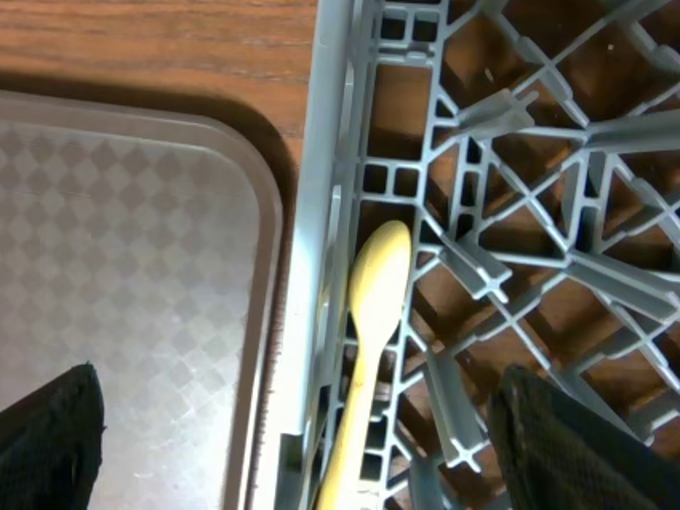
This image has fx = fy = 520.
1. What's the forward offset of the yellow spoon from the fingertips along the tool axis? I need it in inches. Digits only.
4.5
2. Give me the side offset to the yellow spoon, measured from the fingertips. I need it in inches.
right 1.4
